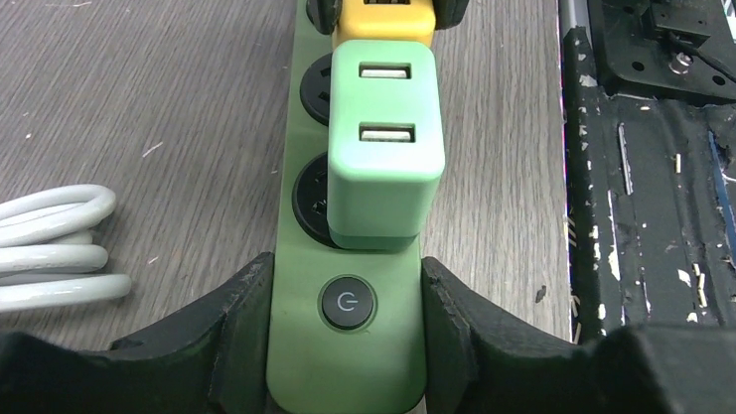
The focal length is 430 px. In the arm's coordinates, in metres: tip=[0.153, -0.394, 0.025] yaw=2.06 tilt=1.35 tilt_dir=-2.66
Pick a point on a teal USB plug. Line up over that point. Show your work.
Teal USB plug: pixel (385, 154)
Spot straight below the gripper: (345, 265)
Gap right in the image ≈ 0.005 m
Gap up in the image ≈ 0.002 m
Image right, in the arm's axes = (cos(yaw), sin(yaw)) = (cos(2.06), sin(2.06)) = (-0.470, 0.883)
Image up, in the arm's axes = (-sin(yaw), cos(yaw)) = (-0.883, -0.470)
Move = gap right × image right + gap up × image up = 0.005 × (-0.470, 0.883) + 0.002 × (-0.883, -0.470) = (-0.004, 0.003) m
Goal = tip + move = (0.153, -0.394) + (-0.004, 0.003) = (0.149, -0.391) m
Length of the move = √((-0.004)² + 0.003²) = 0.005 m
Lined up to begin with (within 0.02 m)? 0.005 < 0.02, so yes
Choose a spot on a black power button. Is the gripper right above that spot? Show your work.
Black power button: pixel (348, 295)
Spot straight below the gripper: (345, 265)
Gap right in the image ≈ 0.000 m
Gap up in the image ≈ -0.017 m
Image right, in the arm's axes = (cos(yaw), sin(yaw)) = (cos(2.06), sin(2.06)) = (-0.470, 0.883)
Image up, in the arm's axes = (-sin(yaw), cos(yaw)) = (-0.883, -0.470)
Move = gap right × image right + gap up × image up = 0.000 × (-0.470, 0.883) + (-0.017) × (-0.883, -0.470) = (0.015, 0.008) m
Goal = tip + move = (0.153, -0.394) + (0.015, 0.008) = (0.168, -0.386) m
Length of the move = √(0.015² + 0.008²) = 0.017 m
Lined up (within 0.02 m)? 0.017 < 0.02, so yes
